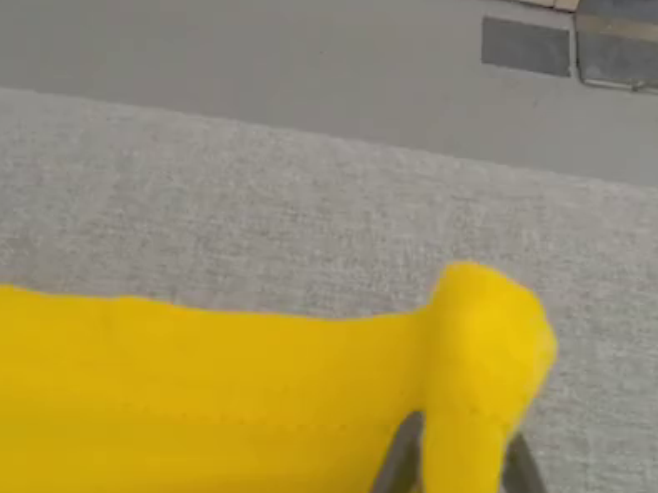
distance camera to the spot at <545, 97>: 632 mm
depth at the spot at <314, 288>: 157 mm
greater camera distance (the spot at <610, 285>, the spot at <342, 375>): the spot at <610, 285>
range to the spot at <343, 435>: 126 mm
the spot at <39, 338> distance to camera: 139 mm
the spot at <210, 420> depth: 131 mm
